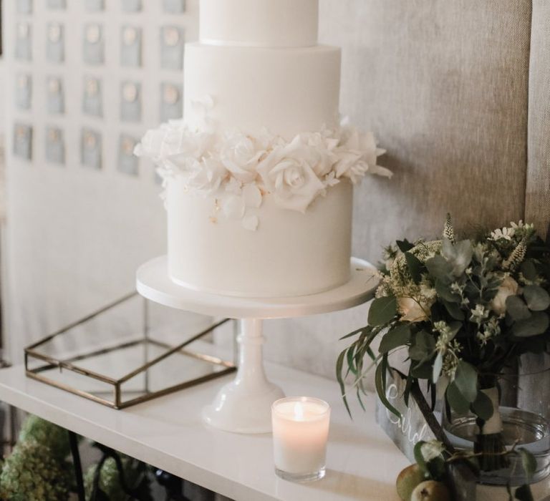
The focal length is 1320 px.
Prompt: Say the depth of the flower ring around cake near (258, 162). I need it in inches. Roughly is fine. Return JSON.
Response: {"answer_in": 65}

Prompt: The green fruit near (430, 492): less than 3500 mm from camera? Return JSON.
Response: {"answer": true}

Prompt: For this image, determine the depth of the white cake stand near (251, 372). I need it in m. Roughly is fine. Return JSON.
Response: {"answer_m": 1.85}

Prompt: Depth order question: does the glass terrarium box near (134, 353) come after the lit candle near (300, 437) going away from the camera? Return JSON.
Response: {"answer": true}

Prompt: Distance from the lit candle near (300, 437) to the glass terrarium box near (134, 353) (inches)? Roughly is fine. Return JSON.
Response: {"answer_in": 24}

